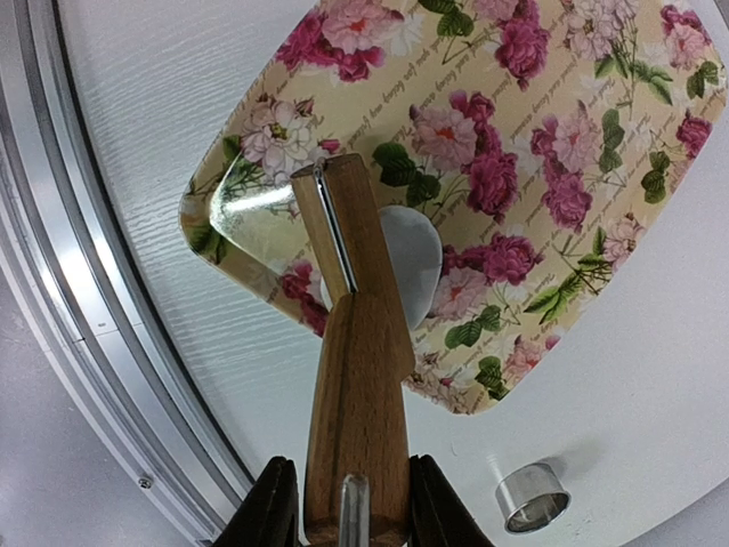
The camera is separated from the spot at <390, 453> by 3.4in.
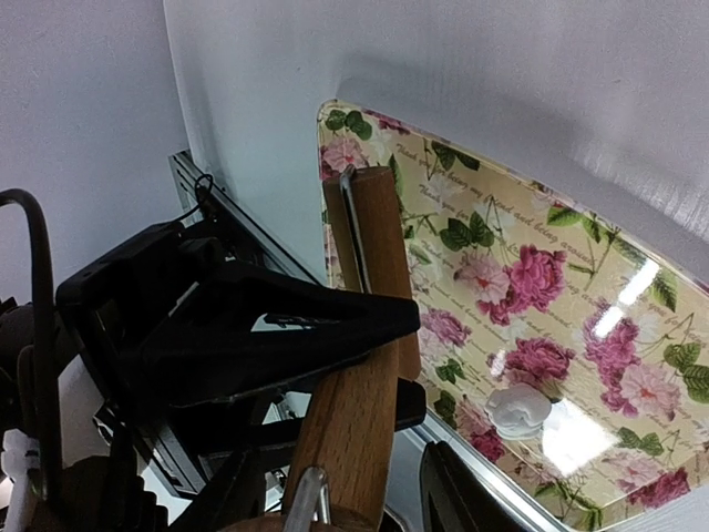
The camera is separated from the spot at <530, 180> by 5.5in.
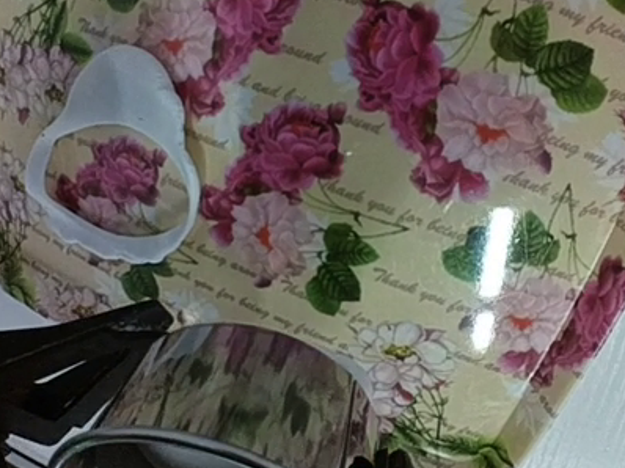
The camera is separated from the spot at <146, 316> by 6.3in.
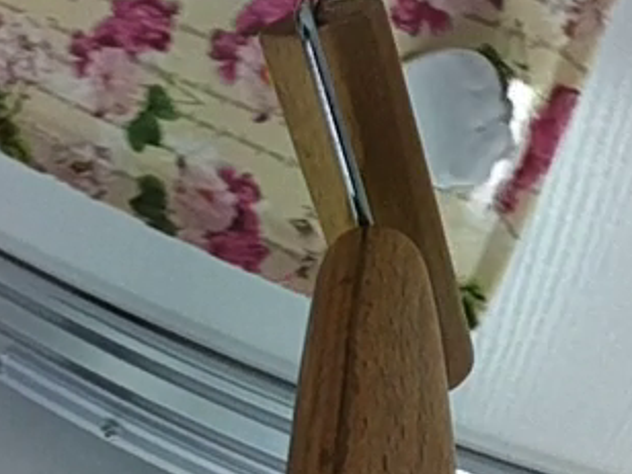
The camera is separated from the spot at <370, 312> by 4.7in.
